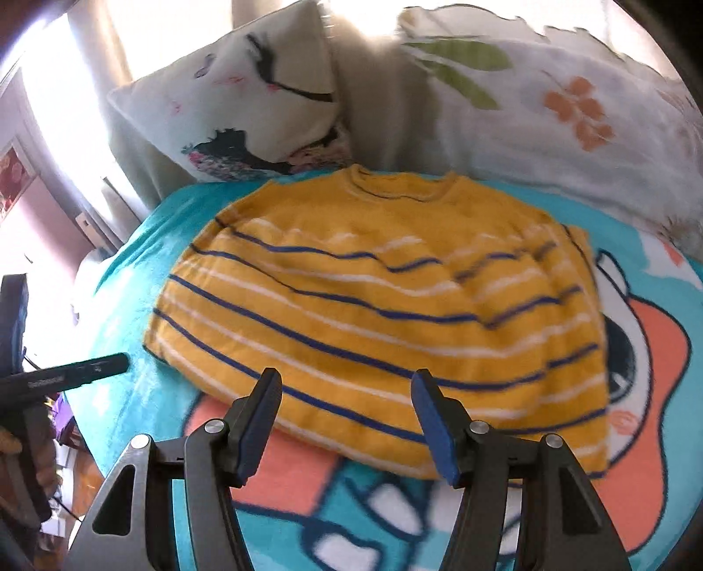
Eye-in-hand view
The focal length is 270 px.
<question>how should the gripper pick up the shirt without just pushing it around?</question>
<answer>Pinch a raised fold of the fabric and lift slowly, without catching the bedding underneath.</answer>
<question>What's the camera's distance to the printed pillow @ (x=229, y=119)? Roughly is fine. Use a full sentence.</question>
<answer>The scene depth at the printed pillow @ (x=229, y=119) is 25 centimetres.</answer>
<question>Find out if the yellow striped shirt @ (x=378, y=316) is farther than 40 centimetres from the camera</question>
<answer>No</answer>
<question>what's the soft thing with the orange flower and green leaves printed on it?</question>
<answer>A pillow</answer>
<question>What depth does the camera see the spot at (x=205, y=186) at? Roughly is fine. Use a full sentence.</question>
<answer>The distance between the lens and the spot at (x=205, y=186) is 44 centimetres.</answer>
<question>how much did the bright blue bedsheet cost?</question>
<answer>Can't tell from the photo.</answer>
